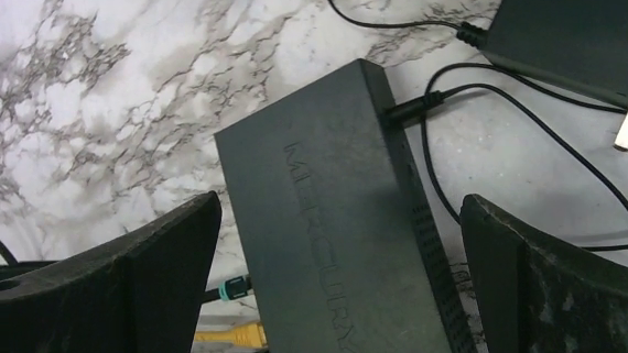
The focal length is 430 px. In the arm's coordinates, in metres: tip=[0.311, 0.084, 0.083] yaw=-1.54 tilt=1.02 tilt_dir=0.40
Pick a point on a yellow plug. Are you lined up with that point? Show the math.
Yellow plug: at (248, 335)
Going straight down, the gripper lands at: (395, 198)
Offset right in the image ≈ -0.096 m
Offset up in the image ≈ -0.079 m
Image right, in the arm's axes = (cos(yaw), sin(yaw)) = (cos(-1.54), sin(-1.54)) = (0.031, -1.000)
Image up, in the arm's axes = (-sin(yaw), cos(yaw)) = (1.000, 0.031)
Move = offset right × image right + offset up × image up = -0.096 × (0.031, -1.000) + (-0.079) × (1.000, 0.031) = (-0.082, 0.094) m
Goal = tip + move = (0.311, 0.084) + (-0.082, 0.094) = (0.229, 0.178) m
Distance to move = √((-0.082)² + 0.094²) = 0.125 m
Lined up (within 0.02 m)? 0.125 ≥ 0.02, so no
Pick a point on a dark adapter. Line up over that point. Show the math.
Dark adapter: at (606, 28)
Going straight down, the gripper lands at: (395, 198)
Offset right in the image ≈ 0.082 m
Offset up in the image ≈ 0.059 m
Image right, in the arm's axes = (cos(yaw), sin(yaw)) = (cos(-1.54), sin(-1.54)) = (0.031, -1.000)
Image up, in the arm's axes = (-sin(yaw), cos(yaw)) = (1.000, 0.031)
Move = offset right × image right + offset up × image up = 0.082 × (0.031, -1.000) + 0.059 × (1.000, 0.031) = (0.062, -0.080) m
Goal = tip + move = (0.311, 0.084) + (0.062, -0.080) = (0.373, 0.004) m
Distance to move = √(0.062² + (-0.080)²) = 0.101 m
Lined up to begin with (within 0.02 m)? 0.101 ≥ 0.02, so no
